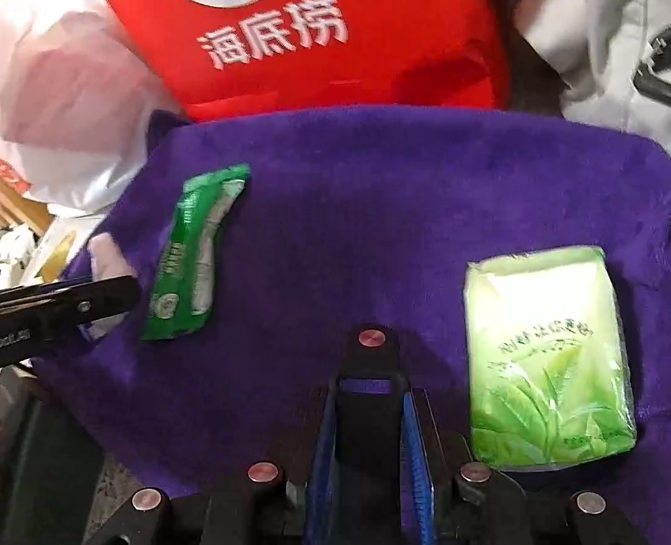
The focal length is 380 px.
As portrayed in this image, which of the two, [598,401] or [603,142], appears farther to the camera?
[603,142]

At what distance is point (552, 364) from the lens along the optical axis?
102mm

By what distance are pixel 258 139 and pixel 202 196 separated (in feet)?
0.174

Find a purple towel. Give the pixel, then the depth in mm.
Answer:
(393,203), 191 mm

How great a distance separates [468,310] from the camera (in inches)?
5.13

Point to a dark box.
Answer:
(39,476)

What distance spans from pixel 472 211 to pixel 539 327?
0.249 feet

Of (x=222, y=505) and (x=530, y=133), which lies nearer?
(x=222, y=505)

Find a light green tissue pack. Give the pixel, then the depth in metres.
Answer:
(548, 371), 0.101 metres

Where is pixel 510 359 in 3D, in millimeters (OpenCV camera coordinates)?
(55, 27, 109)

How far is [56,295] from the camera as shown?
0.133m

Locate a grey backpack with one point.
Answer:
[641, 17]

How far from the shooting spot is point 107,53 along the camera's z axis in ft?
0.794

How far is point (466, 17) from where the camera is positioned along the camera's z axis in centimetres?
13.6

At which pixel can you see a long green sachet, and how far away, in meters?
[195, 259], 0.215 meters

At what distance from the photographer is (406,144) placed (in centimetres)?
19.0

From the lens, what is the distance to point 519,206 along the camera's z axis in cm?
15.7

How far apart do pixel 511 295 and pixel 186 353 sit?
15.8cm

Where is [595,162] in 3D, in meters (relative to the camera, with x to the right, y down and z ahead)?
(0.112, -0.052, 0.135)

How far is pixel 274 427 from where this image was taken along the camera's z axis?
151 millimetres

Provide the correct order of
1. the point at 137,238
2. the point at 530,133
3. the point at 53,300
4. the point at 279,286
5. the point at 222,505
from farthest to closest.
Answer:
the point at 137,238 → the point at 279,286 → the point at 530,133 → the point at 53,300 → the point at 222,505

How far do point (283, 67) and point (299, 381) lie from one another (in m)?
0.168
